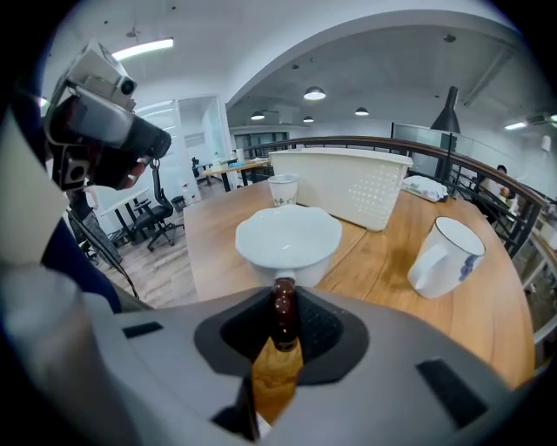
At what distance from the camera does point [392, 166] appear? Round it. 16 cm.
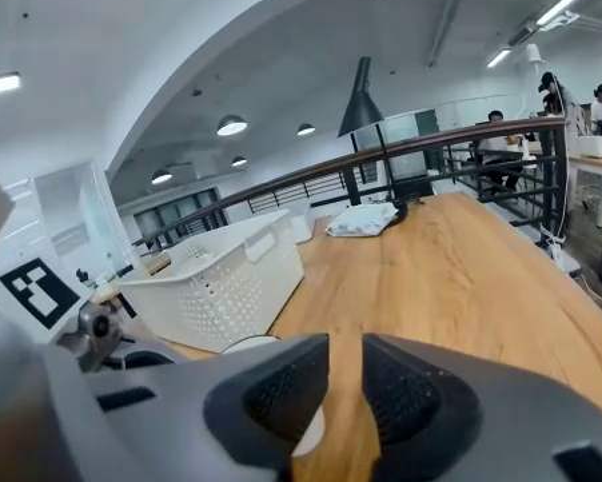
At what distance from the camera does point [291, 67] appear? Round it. 341 cm.
